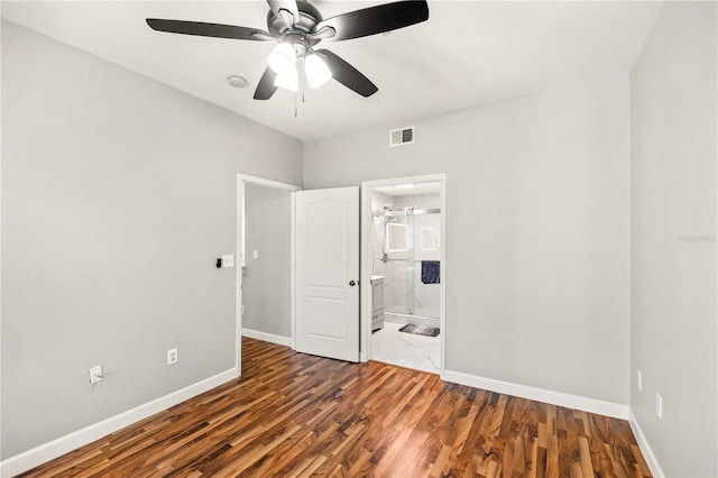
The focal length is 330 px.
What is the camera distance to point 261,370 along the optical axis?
359 cm

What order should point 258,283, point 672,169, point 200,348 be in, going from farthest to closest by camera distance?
point 258,283
point 200,348
point 672,169

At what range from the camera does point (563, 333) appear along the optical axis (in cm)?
284

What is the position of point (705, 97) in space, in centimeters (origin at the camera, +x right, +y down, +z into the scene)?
(145, -59, 138)

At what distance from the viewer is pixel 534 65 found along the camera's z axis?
252 centimetres

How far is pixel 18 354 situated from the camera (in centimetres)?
201

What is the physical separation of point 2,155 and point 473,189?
11.4 feet

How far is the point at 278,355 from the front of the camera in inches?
160

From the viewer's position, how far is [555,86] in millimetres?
2846

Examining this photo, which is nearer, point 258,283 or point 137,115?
point 137,115

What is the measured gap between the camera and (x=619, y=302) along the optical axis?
2627 millimetres

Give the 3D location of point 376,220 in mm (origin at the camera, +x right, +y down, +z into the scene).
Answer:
(325, -346, 6184)

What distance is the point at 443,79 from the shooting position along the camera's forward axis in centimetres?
272

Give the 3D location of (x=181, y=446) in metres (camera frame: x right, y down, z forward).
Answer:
(-1.22, 1.41, 2.26)

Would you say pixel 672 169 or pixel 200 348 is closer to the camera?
pixel 672 169

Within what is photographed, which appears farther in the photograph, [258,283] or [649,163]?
[258,283]

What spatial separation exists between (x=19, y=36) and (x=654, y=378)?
4.38 meters

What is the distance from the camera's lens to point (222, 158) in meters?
3.30

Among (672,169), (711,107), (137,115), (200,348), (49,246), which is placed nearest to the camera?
(711,107)

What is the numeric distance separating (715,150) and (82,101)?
11.6 ft

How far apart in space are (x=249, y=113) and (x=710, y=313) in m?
3.69

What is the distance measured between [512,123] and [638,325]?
192 cm

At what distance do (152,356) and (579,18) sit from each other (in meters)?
3.84
